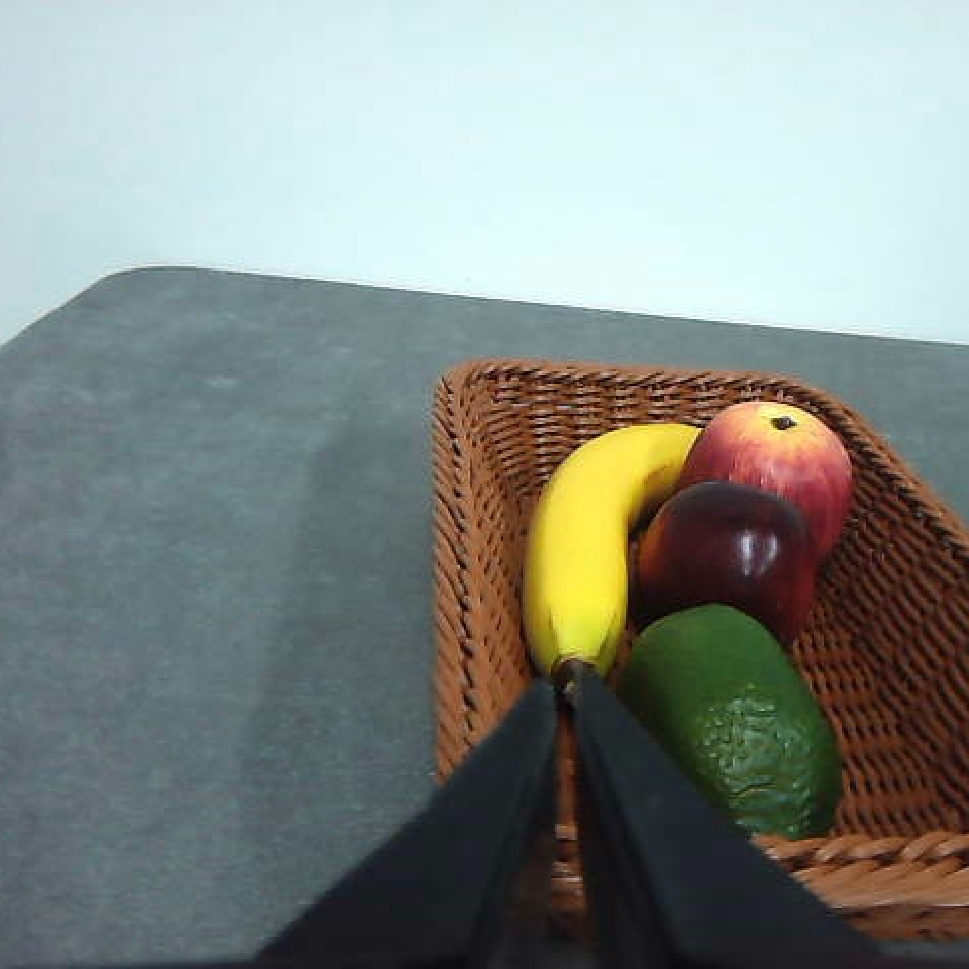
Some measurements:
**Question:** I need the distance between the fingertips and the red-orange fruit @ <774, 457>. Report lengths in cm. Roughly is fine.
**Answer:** 25 centimetres

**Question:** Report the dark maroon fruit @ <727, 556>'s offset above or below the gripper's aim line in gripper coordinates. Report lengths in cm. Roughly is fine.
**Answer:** 6 centimetres down

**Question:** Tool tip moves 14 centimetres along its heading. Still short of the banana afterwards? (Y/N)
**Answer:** Y

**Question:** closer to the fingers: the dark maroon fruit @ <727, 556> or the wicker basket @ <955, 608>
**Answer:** The dark maroon fruit

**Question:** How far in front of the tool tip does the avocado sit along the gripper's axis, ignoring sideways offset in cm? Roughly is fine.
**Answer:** 9 centimetres

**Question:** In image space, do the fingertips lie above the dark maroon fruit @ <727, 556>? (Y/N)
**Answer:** N

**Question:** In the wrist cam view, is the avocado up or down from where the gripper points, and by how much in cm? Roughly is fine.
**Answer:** 7 centimetres down

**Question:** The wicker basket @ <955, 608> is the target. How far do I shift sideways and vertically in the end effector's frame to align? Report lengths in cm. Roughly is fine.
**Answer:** 13 centimetres right, then 8 centimetres down

